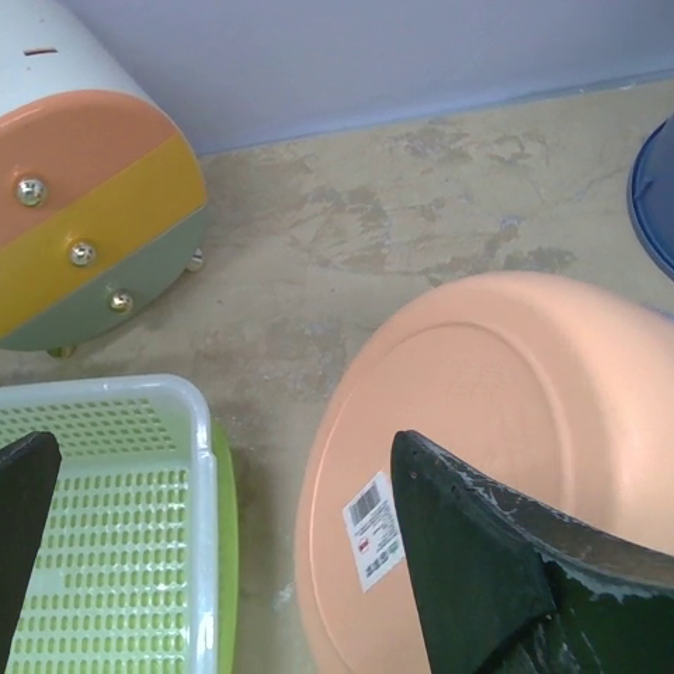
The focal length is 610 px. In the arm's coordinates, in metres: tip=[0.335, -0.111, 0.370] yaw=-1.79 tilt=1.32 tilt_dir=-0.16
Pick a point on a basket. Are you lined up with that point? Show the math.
Basket: pixel (122, 611)
Spot straight below the gripper: (339, 583)
Offset right in the picture: about -0.174 m
Offset up in the picture: about -0.018 m
Picture right, in the arm's axes = (cos(yaw), sin(yaw)) = (cos(-1.79), sin(-1.79)) = (-0.217, -0.976)
Picture up, in the arm's axes = (-sin(yaw), cos(yaw)) = (0.976, -0.217)
Move = offset right * picture right + offset up * picture up = -0.174 * (-0.217, -0.976) + (-0.018) * (0.976, -0.217) = (0.020, 0.174) m
New position = tip + move = (0.335, -0.111) + (0.020, 0.174) = (0.355, 0.063) m
Distance to move = sqrt(0.020^2 + 0.174^2) = 0.175 m
Lined up (within 0.02 m)? 0.175 >= 0.02, so no
